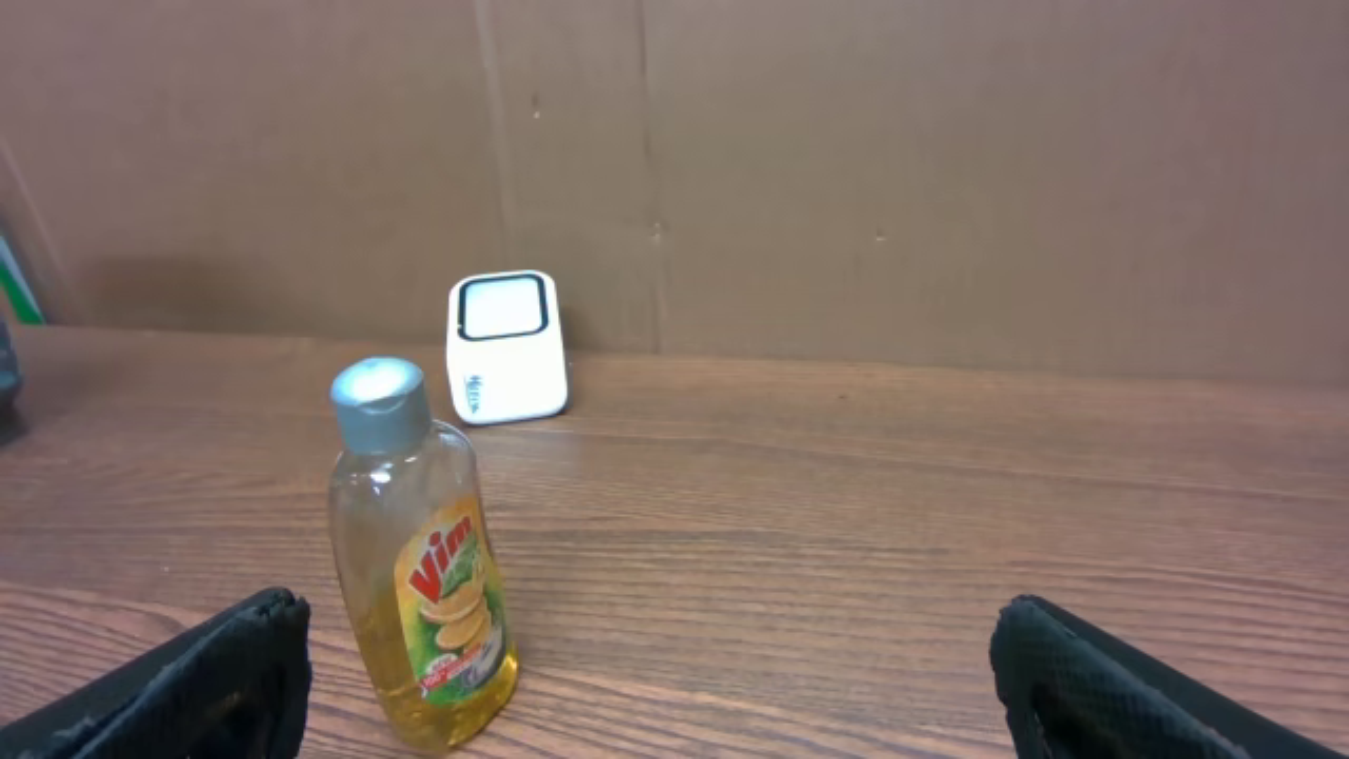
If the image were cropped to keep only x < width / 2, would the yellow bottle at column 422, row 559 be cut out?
no
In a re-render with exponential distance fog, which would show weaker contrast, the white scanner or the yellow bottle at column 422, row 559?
the white scanner
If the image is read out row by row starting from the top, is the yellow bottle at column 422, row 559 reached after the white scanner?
yes
